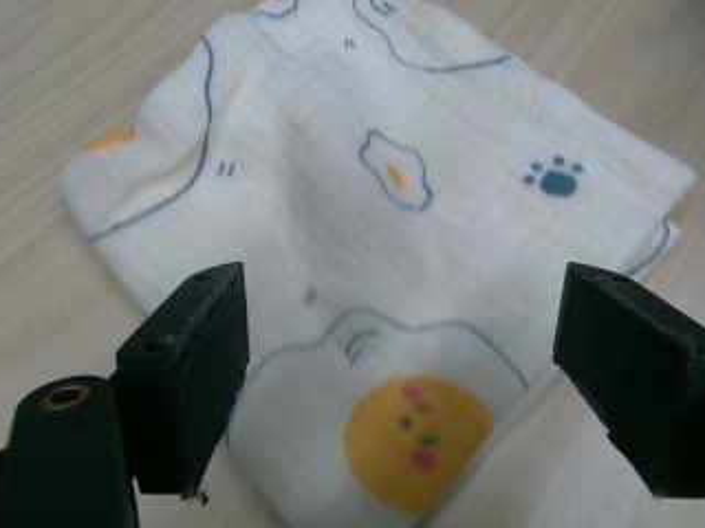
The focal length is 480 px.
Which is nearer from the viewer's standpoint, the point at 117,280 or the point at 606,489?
the point at 606,489

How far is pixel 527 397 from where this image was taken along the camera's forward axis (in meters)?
0.13

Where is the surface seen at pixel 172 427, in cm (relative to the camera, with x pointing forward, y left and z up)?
(6.8, 2.5, -2.3)

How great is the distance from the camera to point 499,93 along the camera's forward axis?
0.17 meters

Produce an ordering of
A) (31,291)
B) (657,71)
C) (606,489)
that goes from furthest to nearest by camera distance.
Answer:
(657,71) → (31,291) → (606,489)

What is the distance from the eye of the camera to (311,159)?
6.15 inches

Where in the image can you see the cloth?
(380, 199)

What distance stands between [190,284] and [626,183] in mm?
136

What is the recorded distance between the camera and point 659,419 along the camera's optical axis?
70mm

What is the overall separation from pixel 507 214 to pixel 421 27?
0.09 meters

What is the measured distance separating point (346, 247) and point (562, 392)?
0.07 m

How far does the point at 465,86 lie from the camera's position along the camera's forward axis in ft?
0.56

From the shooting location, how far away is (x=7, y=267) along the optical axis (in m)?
0.15

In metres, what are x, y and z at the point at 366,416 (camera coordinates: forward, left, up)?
(0.122, -0.004, -0.039)

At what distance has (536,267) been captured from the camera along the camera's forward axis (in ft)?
0.46

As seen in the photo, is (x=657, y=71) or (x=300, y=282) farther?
(x=657, y=71)

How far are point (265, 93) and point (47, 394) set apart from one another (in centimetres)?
12.7

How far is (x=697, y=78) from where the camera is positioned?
0.598 ft
